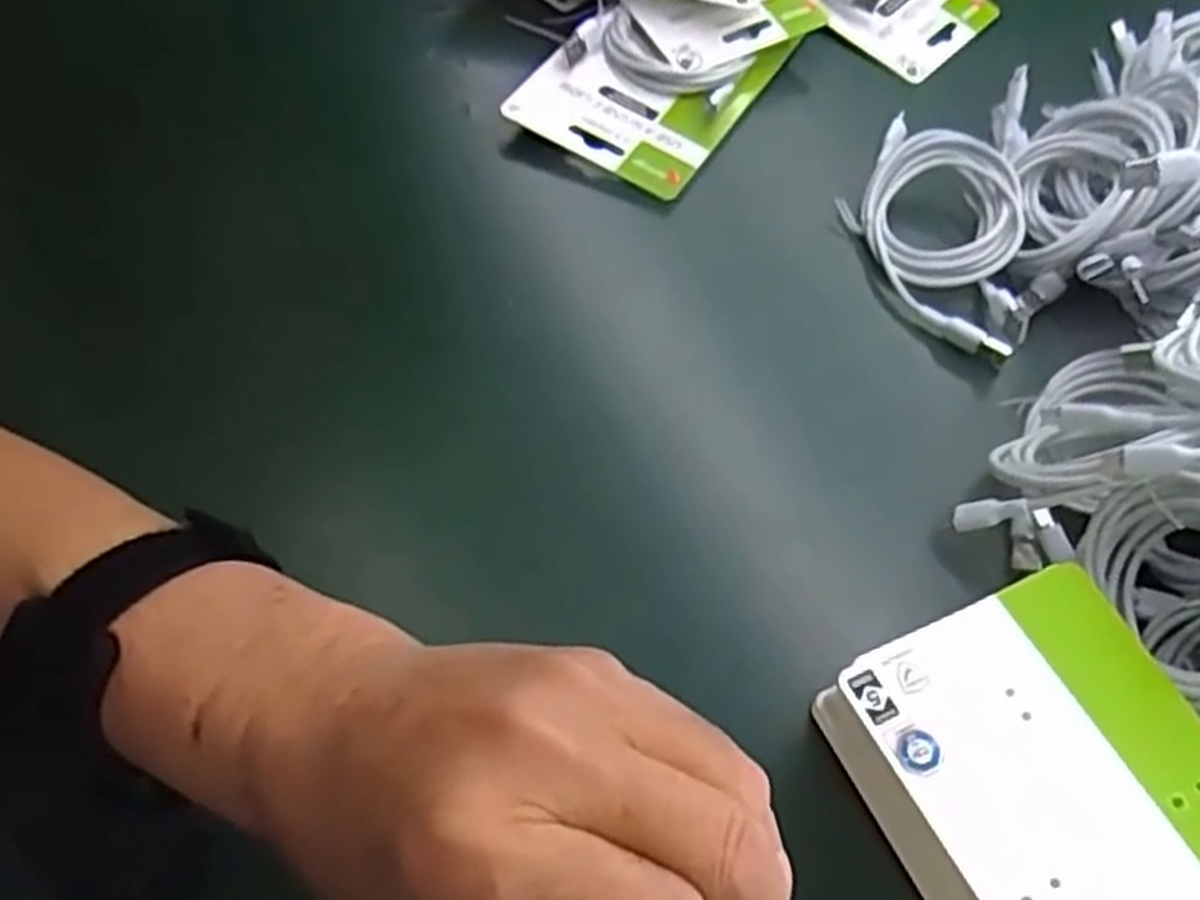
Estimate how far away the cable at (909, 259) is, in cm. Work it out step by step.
Edges: (948, 129), (950, 345)
Actual size ≈ 10.6 cm
Size in the image = sqrt((950 - 948)^2 + (345 - 129)^2) = 216 px
Focal length ≈ 1030 px
Depth = focal length * actual size / size in the image = 1030 * 10.6 / 216 = 50.5 cm
